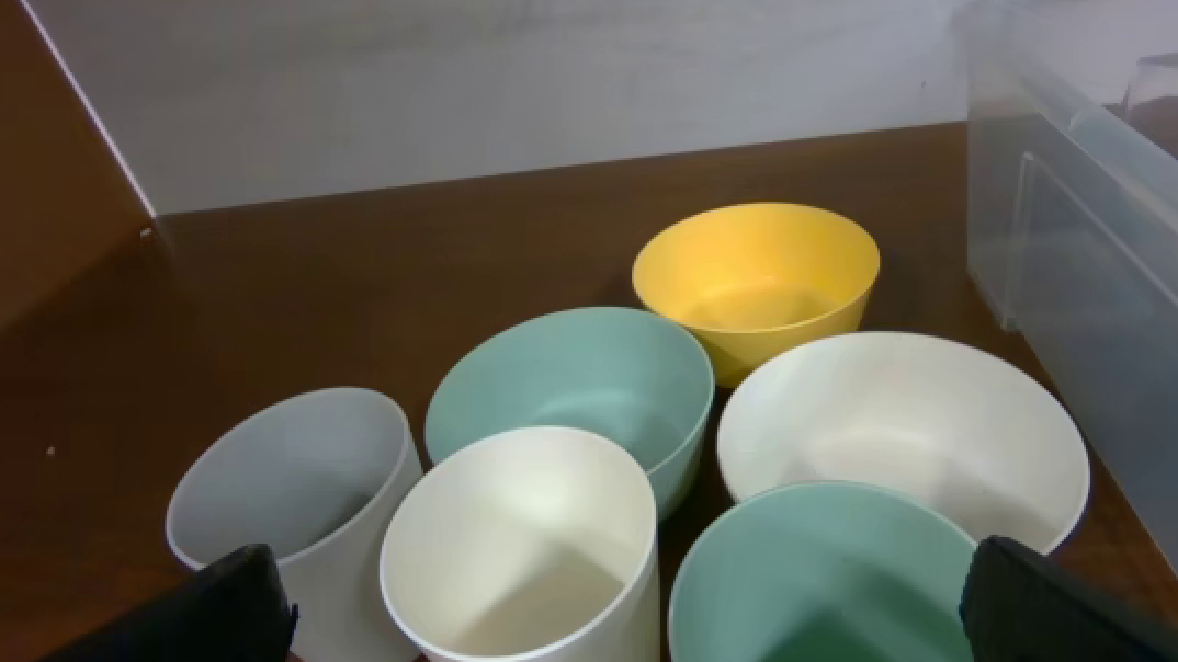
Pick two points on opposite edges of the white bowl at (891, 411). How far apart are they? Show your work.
Physical size ≈ 11.9 cm
Edges: (728, 401), (1087, 461)
Apparent size = √((1087 - 728)² + (461 - 401)²) = 364 px
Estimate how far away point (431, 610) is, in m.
0.198
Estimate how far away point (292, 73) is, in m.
0.586
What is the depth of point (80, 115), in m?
0.611
